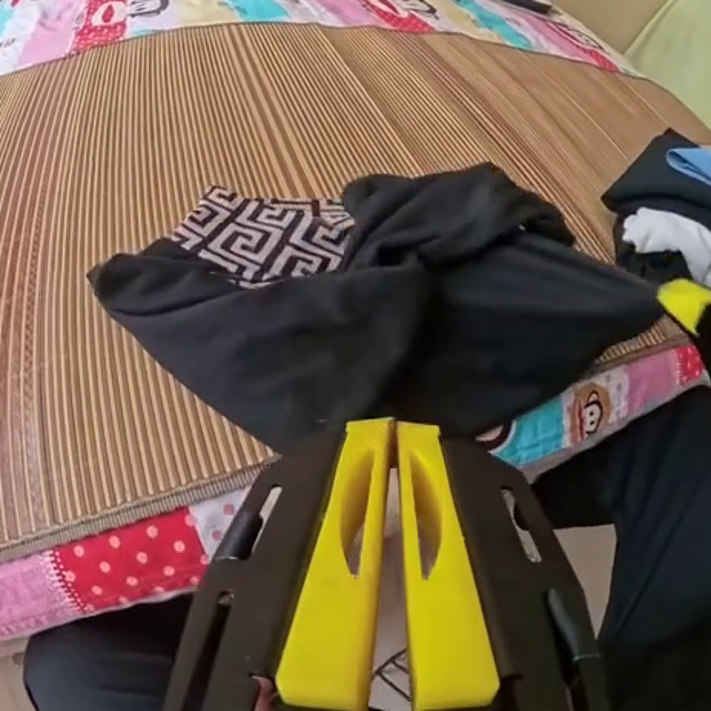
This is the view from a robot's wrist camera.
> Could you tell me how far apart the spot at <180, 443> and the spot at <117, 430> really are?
5.2 centimetres
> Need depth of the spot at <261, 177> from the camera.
46.8 centimetres
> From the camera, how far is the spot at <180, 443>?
29.9 centimetres
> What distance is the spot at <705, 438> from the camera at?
42.2 centimetres
